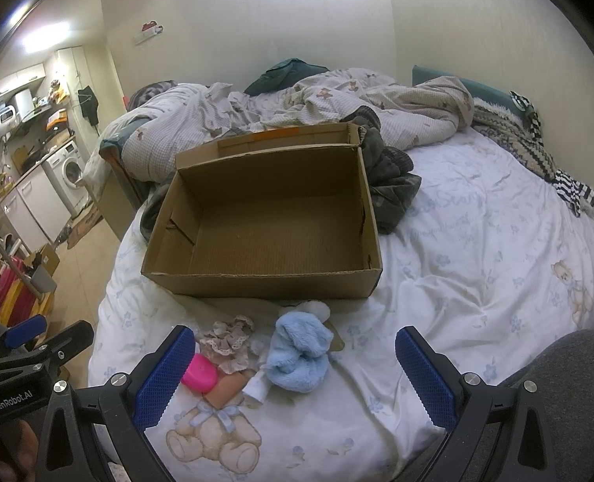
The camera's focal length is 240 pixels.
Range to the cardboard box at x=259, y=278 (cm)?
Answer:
24.1 centimeters
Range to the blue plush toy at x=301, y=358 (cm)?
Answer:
21.2 centimeters
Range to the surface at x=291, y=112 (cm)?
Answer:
68.1 centimeters
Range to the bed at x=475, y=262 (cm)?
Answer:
29.7 centimeters
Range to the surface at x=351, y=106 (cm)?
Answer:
55.6 centimeters
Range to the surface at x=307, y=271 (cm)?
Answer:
33.4 centimeters
